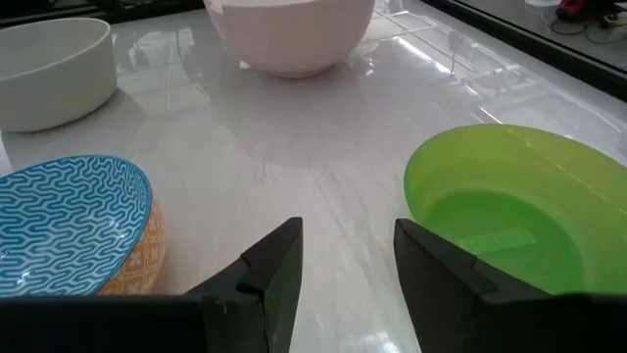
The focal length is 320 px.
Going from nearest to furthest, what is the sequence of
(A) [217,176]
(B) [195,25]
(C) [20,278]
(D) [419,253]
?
(D) [419,253]
(C) [20,278]
(A) [217,176]
(B) [195,25]

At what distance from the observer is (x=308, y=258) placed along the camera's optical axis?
19.7 centimetres

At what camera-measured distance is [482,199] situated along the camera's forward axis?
0.218 metres

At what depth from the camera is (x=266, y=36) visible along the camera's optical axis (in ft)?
0.960

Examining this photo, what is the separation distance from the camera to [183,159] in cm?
26.8

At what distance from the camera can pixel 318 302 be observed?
17.7 centimetres

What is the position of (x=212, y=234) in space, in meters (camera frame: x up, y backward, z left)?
(-0.038, -0.212, 0.068)

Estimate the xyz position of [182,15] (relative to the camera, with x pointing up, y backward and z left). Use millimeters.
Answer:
(283, -548, 229)

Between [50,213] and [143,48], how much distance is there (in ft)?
1.086

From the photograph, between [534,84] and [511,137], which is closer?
[511,137]

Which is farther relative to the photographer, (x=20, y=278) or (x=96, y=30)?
(x=96, y=30)

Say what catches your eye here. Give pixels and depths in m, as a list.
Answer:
- blue bowl [69,221]: 0.203 m
- small green bowl [509,211]: 0.210 m

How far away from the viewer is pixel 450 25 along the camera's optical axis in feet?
1.501

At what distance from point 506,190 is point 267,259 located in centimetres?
20.6

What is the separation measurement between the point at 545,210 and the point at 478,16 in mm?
369

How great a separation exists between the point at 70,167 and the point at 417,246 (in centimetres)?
21.8

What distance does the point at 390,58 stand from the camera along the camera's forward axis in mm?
389

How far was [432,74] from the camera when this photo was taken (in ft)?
1.177
